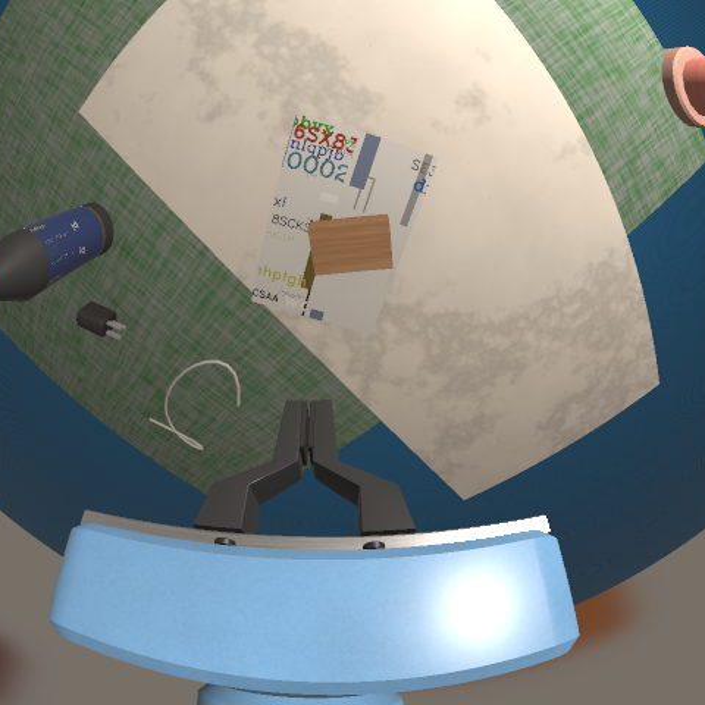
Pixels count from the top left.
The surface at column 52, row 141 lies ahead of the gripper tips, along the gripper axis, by 25.7 centimeters.
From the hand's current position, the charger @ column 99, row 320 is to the left.
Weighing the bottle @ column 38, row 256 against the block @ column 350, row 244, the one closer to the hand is the block.
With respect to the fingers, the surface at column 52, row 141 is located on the left.
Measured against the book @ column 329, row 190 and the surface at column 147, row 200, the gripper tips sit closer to the book @ column 329, row 190.
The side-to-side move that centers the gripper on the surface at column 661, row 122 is 33.2 centimeters right.
